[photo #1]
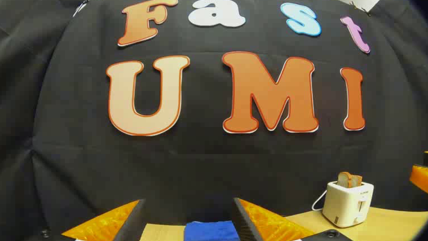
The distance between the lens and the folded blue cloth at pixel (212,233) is 424 millimetres.
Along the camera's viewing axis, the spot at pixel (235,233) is 419 millimetres out.
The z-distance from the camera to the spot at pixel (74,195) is 463 millimetres.
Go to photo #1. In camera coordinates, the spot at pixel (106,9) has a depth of 595 millimetres.
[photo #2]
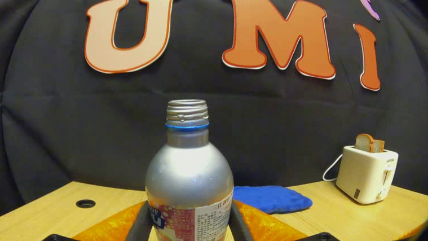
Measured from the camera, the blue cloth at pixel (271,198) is 377 millimetres away.
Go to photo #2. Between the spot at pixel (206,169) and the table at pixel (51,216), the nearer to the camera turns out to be the spot at pixel (206,169).
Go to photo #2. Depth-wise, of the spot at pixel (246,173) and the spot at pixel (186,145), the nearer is the spot at pixel (186,145).
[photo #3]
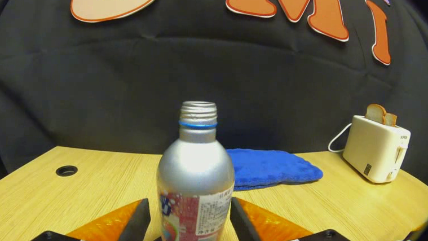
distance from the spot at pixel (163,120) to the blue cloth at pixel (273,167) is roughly 259 millimetres
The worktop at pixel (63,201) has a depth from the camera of 188 millimetres.
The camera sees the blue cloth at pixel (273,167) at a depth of 332 millimetres.
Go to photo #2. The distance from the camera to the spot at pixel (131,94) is 400 millimetres.
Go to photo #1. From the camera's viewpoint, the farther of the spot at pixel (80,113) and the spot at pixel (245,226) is the spot at pixel (80,113).
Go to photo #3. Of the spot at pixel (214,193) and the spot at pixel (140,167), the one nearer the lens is the spot at pixel (214,193).
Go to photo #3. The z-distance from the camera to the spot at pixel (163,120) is 388 millimetres.
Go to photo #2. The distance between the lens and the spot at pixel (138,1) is 377 millimetres.
